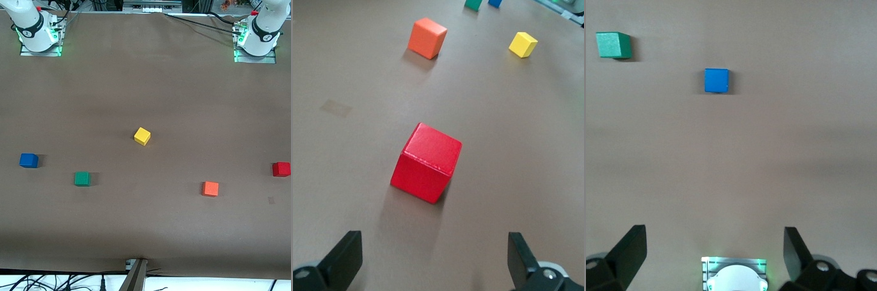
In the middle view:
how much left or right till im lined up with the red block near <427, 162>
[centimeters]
Should be 1 cm to the left.
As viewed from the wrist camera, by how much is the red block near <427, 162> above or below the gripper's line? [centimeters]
Offset is 4 cm up.
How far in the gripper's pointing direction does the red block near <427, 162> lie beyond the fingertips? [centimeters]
5 cm.
